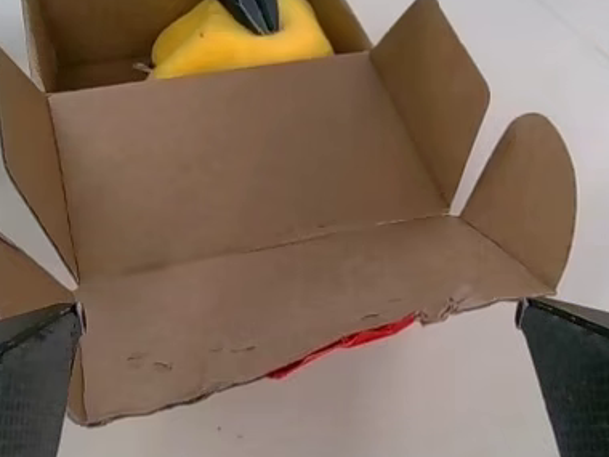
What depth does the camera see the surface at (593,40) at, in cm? 41.9 cm from the camera.
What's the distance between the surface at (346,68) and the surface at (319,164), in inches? Just about 2.0 in.
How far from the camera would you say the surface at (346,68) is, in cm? It's 28.8 cm away.
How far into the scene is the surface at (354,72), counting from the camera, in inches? 11.3 in from the camera.
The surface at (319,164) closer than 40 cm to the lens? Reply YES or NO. YES
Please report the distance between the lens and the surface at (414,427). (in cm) 24.0 cm or so.
